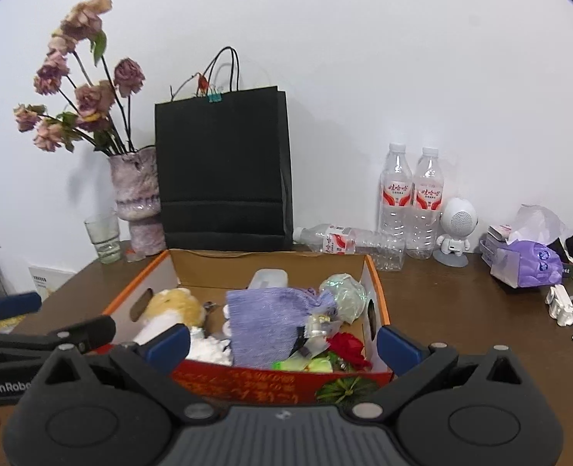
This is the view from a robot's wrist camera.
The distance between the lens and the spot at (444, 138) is 19.8 inches.
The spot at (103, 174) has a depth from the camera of 26.8 inches.
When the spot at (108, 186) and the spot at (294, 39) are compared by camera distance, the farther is the spot at (108, 186).
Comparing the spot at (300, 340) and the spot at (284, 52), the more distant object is the spot at (284, 52).
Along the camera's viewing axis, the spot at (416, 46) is 17.5 inches out.
